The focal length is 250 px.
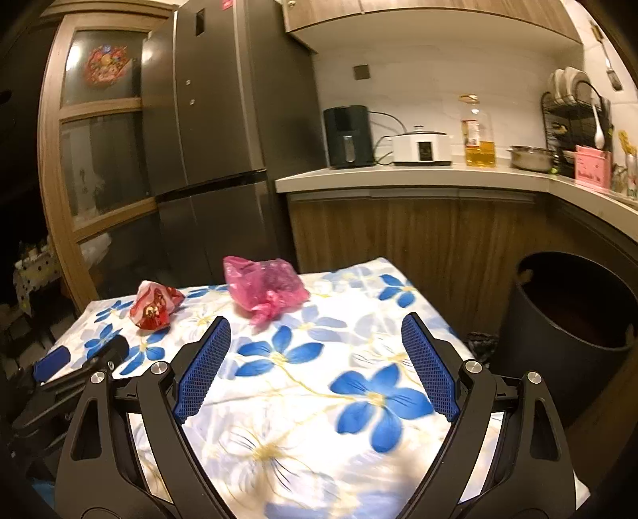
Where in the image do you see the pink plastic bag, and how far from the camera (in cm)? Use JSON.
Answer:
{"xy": [265, 286], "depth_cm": 33.1}

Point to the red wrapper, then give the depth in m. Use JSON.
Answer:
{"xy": [154, 306], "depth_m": 0.301}

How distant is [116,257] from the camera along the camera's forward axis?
94.5 centimetres

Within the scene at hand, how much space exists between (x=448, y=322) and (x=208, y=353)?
97.2 centimetres

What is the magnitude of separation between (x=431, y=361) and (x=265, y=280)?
0.907 feet

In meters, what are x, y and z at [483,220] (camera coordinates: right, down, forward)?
(0.547, -0.110, 0.649)

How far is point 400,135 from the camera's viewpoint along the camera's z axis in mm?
878

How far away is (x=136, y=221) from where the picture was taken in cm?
104.2

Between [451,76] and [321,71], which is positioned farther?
[321,71]

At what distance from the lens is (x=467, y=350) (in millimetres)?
237

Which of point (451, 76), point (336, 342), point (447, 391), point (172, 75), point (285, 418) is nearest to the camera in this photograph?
point (447, 391)

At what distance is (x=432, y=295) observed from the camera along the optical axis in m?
0.82

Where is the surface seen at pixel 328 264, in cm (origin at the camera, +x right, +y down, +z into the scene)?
(5.0, 3.9, 94.5)

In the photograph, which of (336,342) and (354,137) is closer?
(336,342)

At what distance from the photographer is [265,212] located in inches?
32.91

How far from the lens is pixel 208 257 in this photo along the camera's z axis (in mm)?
1009

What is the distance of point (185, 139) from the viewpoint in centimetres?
81.2

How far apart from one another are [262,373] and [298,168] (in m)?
0.93

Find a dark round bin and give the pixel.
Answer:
[566, 331]

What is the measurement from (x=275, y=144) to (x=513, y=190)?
86.8cm

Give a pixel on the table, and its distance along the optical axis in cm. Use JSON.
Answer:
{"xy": [303, 419], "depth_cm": 17.7}
